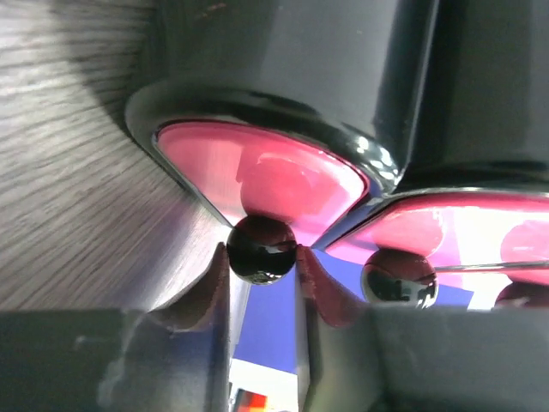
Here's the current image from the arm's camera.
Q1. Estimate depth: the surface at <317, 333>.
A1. Around 0.070 meters.

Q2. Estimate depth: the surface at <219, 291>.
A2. Around 0.091 meters.

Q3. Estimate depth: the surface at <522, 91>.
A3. Around 0.060 meters.

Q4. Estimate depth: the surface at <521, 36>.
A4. Around 0.064 meters.

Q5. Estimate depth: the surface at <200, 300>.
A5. Around 0.084 meters.

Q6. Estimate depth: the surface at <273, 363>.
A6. Around 0.550 meters.

